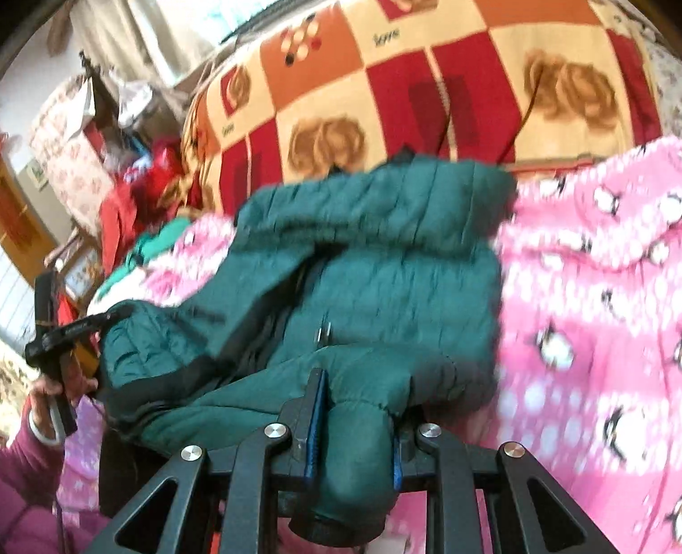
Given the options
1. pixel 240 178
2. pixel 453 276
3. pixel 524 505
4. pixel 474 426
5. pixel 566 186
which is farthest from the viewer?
pixel 240 178

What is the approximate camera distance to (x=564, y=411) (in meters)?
0.135

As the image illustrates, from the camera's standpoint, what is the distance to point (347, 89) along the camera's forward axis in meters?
0.462

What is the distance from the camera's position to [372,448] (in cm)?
7.1

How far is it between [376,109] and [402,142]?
8.5 cm

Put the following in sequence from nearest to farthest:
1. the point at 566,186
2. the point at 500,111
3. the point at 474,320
the point at 474,320 → the point at 566,186 → the point at 500,111

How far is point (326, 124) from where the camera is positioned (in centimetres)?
51.2

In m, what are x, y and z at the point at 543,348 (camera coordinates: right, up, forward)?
(0.169, -0.055, 0.180)

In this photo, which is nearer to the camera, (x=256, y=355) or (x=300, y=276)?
(x=256, y=355)

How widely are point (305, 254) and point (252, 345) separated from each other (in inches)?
5.17

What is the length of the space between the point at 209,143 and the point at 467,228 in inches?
31.39

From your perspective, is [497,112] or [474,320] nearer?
[474,320]

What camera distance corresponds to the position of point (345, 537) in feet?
0.211

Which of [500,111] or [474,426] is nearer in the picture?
[474,426]

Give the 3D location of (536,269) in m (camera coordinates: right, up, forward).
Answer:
(0.217, 0.014, 0.251)

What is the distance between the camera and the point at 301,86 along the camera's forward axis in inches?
19.95

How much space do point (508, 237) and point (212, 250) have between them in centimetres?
57.2

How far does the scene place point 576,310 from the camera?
199mm

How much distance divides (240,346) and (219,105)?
74.2 centimetres

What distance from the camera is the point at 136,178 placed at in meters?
0.698

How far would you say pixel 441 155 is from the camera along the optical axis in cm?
41.7

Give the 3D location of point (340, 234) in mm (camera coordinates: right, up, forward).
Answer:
(-1, 54, 349)

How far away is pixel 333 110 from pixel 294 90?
0.126m
